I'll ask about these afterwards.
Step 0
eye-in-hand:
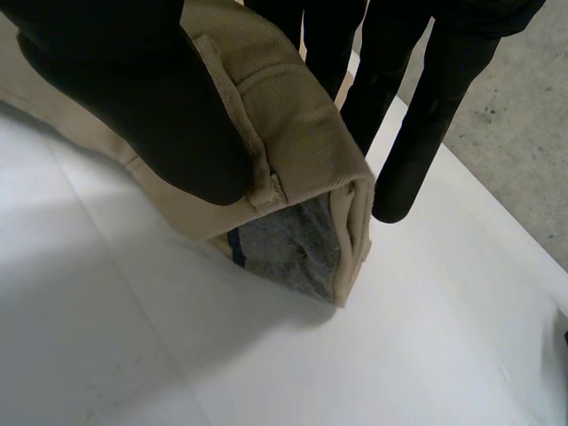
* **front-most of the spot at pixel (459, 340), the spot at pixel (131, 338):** The spot at pixel (131, 338).
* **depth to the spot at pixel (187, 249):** 140 millimeters.
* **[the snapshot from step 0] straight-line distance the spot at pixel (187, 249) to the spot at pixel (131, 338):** 42 millimeters.
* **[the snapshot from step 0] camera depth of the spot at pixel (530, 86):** 465 millimeters.
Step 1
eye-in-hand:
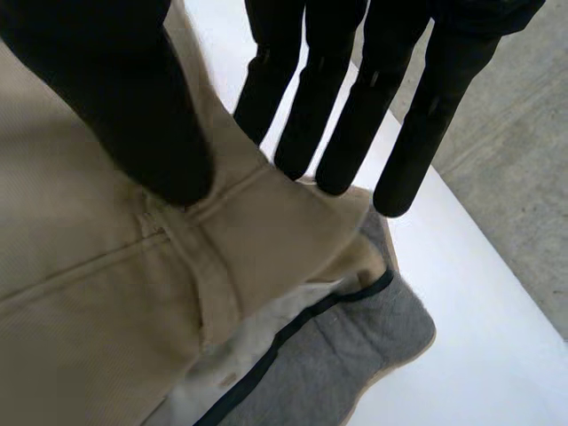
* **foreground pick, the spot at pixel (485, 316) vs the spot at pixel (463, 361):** The spot at pixel (463, 361).
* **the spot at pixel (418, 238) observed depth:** 327 millimeters.
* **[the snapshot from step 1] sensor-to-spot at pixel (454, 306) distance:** 281 millimeters.
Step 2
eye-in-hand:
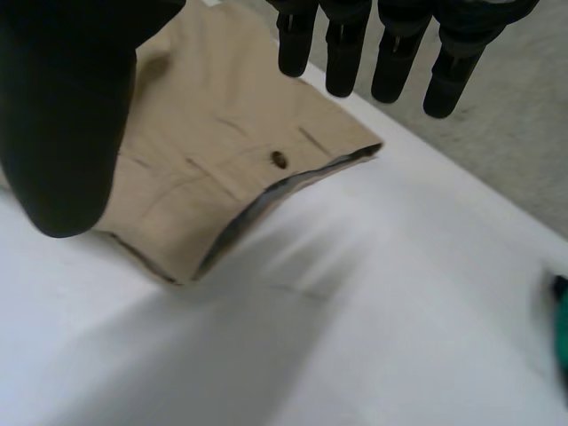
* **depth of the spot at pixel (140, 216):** 221 millimeters.
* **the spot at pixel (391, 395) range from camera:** 209 millimeters.
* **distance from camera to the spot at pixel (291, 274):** 246 millimeters.
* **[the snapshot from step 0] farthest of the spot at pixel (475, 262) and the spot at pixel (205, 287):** The spot at pixel (475, 262).
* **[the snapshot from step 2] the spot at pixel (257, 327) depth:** 204 millimeters.
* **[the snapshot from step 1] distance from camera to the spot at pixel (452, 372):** 218 millimeters.
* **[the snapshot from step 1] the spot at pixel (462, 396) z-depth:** 209 millimeters.
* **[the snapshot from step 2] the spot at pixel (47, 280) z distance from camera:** 175 millimeters.
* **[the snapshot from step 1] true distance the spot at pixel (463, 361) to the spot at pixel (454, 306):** 55 millimeters.
